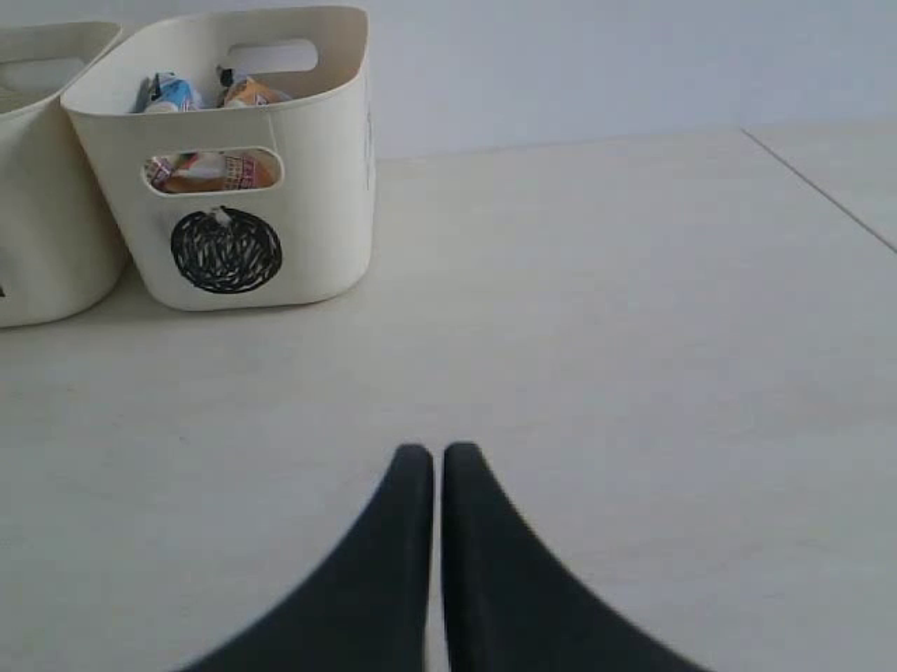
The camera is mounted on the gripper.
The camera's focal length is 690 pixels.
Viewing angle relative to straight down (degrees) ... 52
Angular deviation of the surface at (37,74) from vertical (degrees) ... 1
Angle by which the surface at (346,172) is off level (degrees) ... 83
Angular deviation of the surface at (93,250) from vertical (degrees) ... 6
